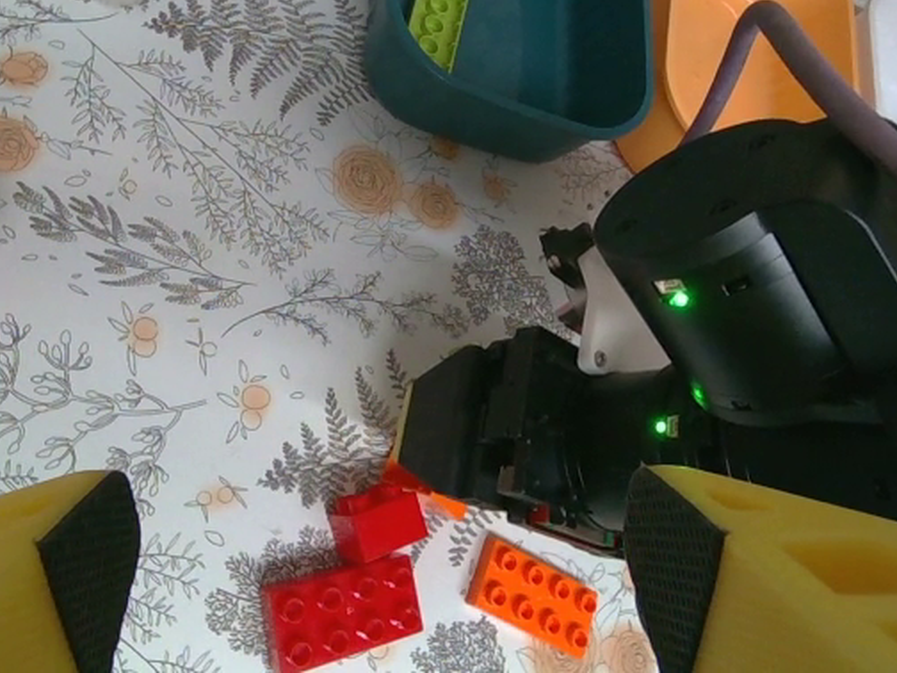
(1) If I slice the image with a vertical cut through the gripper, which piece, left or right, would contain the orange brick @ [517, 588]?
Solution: right
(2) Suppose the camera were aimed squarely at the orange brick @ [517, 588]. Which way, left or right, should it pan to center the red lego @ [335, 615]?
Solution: left
